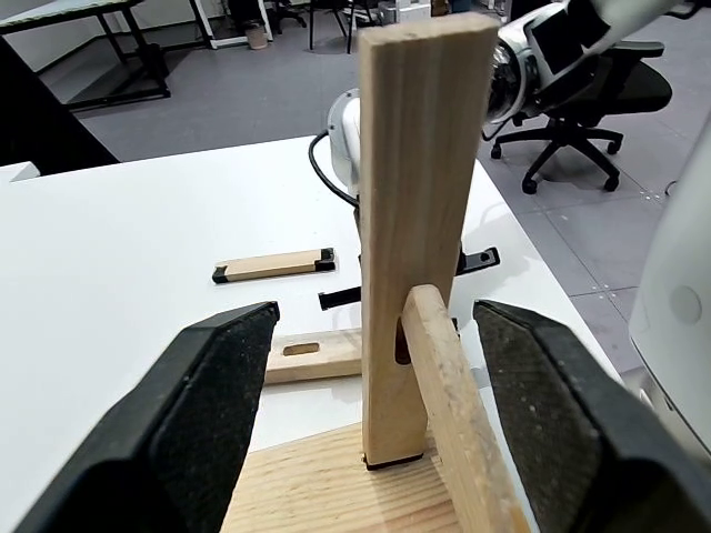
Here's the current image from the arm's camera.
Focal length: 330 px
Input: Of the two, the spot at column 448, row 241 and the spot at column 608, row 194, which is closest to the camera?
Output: The spot at column 448, row 241
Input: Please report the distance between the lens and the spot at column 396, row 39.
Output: Approx. 7.9 cm
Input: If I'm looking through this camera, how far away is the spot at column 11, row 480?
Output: Approx. 24.8 cm
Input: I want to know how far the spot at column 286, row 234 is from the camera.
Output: Approx. 40.8 cm
